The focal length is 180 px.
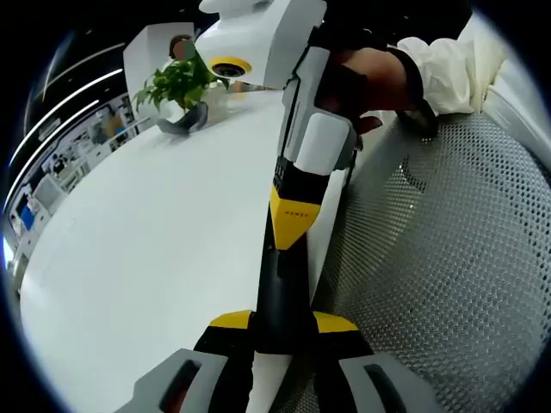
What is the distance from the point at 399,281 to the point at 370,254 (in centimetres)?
3.9

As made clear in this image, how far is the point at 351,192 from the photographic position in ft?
0.66

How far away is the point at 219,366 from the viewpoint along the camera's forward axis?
50mm

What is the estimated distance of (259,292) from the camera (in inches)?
4.61

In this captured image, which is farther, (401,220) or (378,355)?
(401,220)

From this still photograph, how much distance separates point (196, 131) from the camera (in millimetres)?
464

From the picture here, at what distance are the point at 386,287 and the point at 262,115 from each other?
574 millimetres

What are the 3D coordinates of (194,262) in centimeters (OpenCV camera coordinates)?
(-8.7, 4.1, 15.7)

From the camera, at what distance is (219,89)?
46.0cm

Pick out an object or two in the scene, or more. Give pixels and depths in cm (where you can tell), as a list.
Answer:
- potted plant [178, 83]: 37.6 cm
- white sleeve [448, 76]
- white table [146, 241]: 17.7 cm
- dark stand [182, 126]
- slim black remote control [281, 280]: 11.4 cm

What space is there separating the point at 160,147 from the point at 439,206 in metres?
0.61

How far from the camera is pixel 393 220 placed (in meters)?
0.14

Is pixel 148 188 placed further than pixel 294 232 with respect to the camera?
Yes

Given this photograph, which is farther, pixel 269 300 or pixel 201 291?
pixel 201 291

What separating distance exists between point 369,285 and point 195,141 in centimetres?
47.2

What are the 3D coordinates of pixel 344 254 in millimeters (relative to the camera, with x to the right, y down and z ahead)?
(55, 31, 158)

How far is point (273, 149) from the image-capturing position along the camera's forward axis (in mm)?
313

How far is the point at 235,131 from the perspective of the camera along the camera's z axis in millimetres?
412
